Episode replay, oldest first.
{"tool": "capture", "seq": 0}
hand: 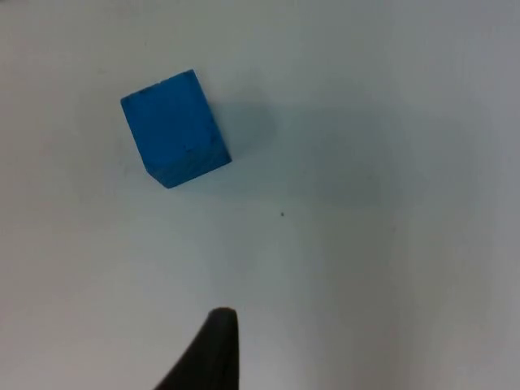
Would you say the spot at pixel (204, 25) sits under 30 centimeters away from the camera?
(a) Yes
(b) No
b
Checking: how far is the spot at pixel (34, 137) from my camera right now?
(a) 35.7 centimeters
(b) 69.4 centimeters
a
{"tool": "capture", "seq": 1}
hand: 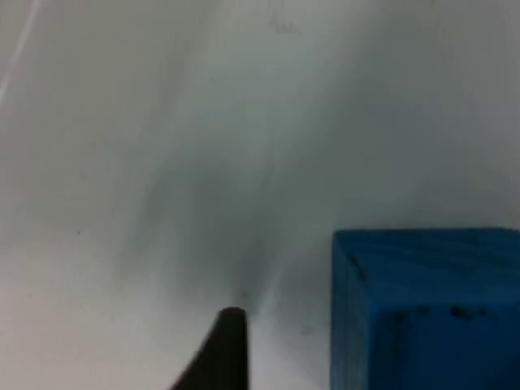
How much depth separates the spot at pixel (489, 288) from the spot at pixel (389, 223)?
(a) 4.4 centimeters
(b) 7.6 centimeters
a
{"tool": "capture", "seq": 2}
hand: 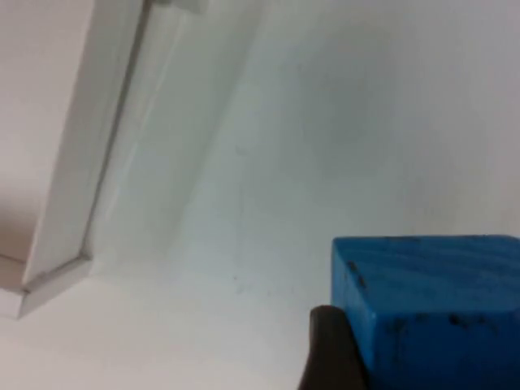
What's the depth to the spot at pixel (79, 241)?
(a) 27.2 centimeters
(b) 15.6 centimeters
a
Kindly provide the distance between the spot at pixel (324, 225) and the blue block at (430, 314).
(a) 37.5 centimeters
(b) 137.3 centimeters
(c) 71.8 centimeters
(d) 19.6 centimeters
d
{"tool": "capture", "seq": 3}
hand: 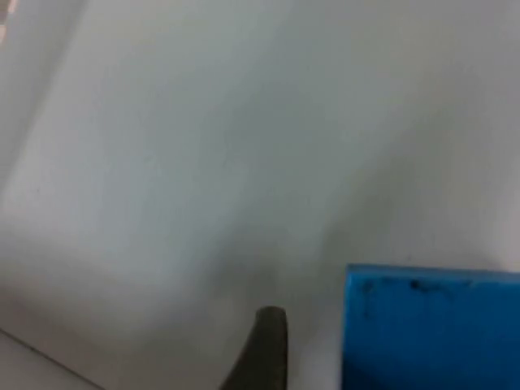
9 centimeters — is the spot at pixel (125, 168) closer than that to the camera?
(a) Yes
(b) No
b
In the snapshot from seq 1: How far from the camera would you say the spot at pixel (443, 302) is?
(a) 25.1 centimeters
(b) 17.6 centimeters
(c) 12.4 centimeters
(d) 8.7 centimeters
d
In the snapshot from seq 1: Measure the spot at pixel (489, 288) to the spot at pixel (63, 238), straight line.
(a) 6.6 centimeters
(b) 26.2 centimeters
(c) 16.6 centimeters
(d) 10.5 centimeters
d
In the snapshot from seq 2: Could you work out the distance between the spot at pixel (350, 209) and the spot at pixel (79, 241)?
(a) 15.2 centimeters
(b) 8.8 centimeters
a
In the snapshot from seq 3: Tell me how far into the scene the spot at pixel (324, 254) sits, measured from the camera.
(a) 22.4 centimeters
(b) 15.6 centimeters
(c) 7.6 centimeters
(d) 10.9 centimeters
b
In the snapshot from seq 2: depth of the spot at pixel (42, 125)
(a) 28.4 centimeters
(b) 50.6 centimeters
a
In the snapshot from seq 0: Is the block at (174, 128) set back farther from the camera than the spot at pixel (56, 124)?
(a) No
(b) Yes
a
